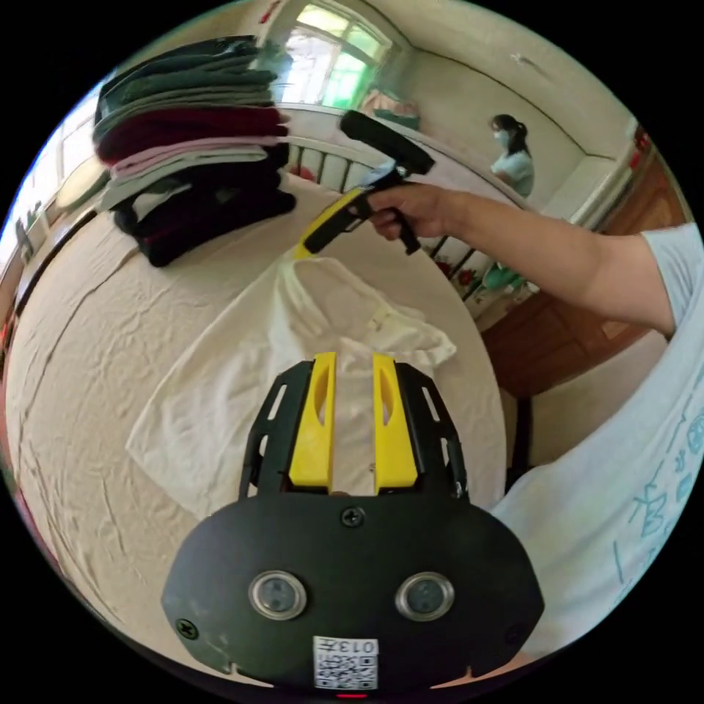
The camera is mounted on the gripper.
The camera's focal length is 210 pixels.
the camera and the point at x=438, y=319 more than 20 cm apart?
yes
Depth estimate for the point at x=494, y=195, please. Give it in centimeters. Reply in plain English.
The distance between the lens and the point at x=494, y=195 is 59.7 cm.
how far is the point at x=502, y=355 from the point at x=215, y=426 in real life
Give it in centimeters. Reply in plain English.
The point at x=502, y=355 lies at a distance from the point at x=215, y=426 of about 175.7 cm.
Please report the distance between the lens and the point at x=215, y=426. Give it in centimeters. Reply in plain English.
Looking through the camera, the point at x=215, y=426 is about 20.7 cm away.
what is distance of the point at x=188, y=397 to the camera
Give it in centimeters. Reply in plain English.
The point at x=188, y=397 has a depth from the camera of 20.9 cm.
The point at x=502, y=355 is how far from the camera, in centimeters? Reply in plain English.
Along the camera's viewing axis, the point at x=502, y=355 is 137.2 cm out.
